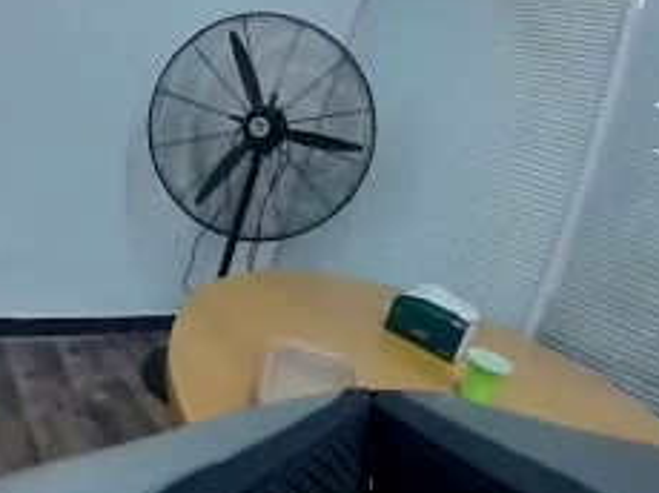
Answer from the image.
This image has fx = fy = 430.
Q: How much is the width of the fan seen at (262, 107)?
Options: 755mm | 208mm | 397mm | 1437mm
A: 755mm
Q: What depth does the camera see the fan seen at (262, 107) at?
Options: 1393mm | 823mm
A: 1393mm
